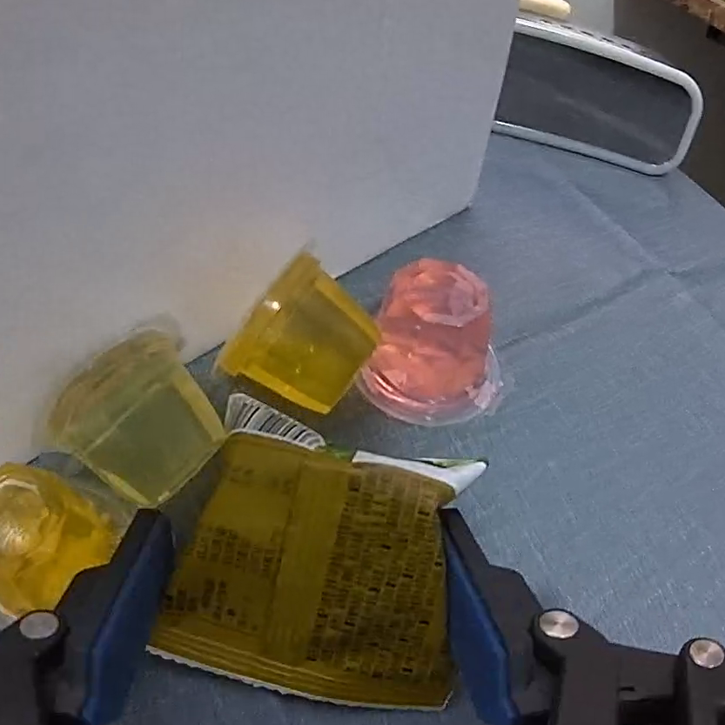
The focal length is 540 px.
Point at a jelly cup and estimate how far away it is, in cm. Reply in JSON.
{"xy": [307, 339], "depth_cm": 13.4}
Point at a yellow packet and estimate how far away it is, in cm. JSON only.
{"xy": [307, 582], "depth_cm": 10.3}
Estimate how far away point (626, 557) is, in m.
0.123
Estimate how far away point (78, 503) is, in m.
0.108
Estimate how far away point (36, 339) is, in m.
0.111
